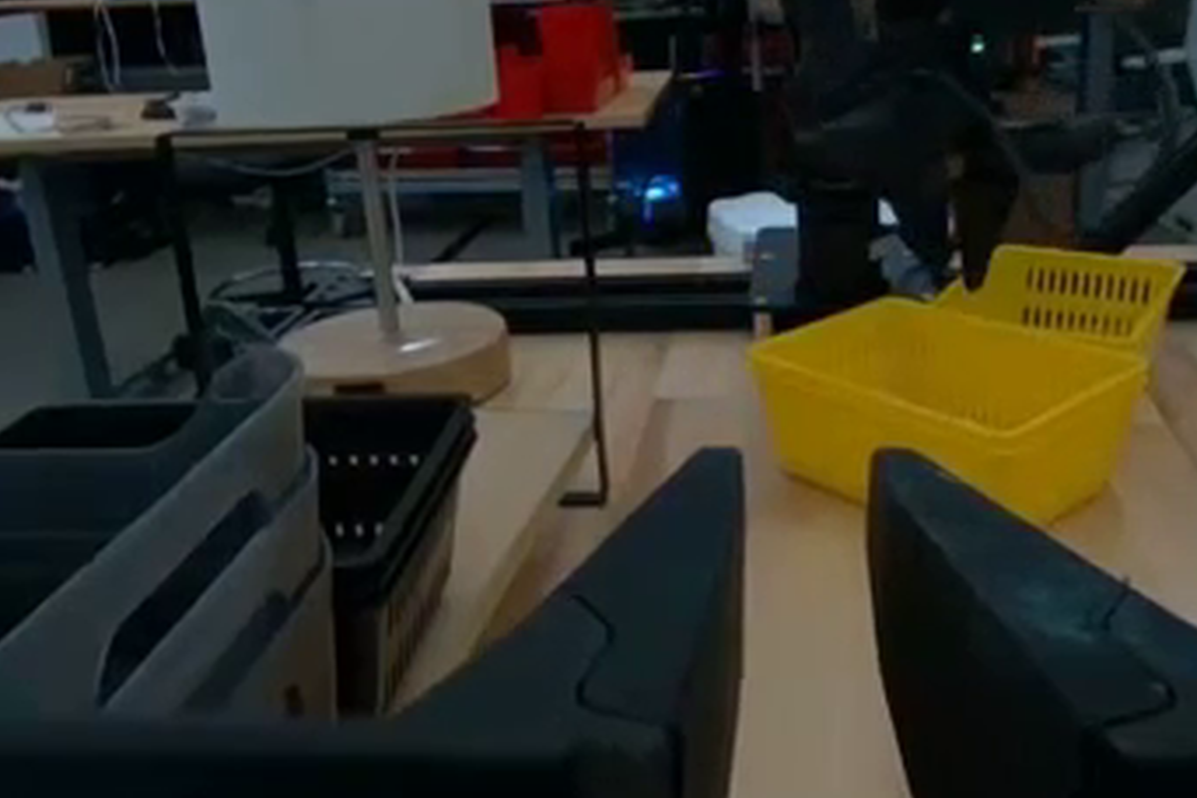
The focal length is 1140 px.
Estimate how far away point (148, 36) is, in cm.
457.5
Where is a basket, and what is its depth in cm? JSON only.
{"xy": [978, 390], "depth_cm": 61.7}
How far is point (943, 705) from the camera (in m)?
0.08
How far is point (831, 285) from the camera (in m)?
0.76
